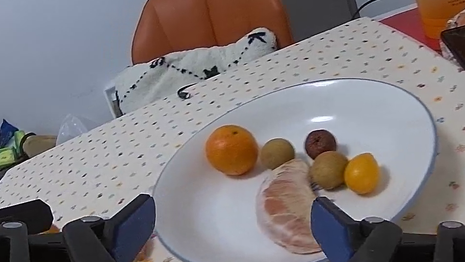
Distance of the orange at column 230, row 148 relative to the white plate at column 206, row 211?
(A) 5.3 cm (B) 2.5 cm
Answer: A
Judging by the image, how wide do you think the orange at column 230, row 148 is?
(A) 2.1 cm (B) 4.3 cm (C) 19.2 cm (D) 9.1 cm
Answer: B
